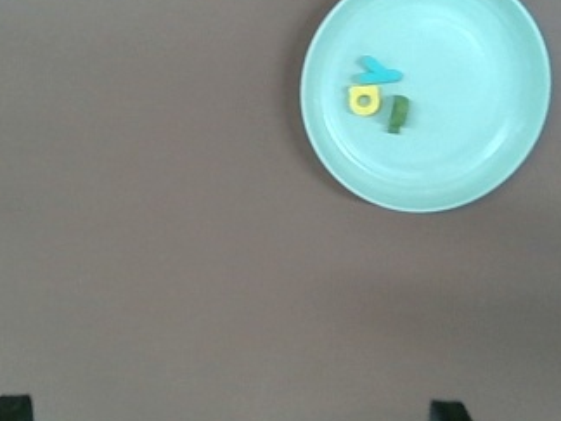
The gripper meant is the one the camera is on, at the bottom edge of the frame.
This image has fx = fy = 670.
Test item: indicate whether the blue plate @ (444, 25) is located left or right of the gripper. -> Right for the blue plate @ (444, 25).
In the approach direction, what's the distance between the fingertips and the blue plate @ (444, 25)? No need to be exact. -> Looks like 39 cm.
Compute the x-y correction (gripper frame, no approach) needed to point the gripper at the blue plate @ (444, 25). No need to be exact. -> The gripper should go 15 cm right and 13 cm up.
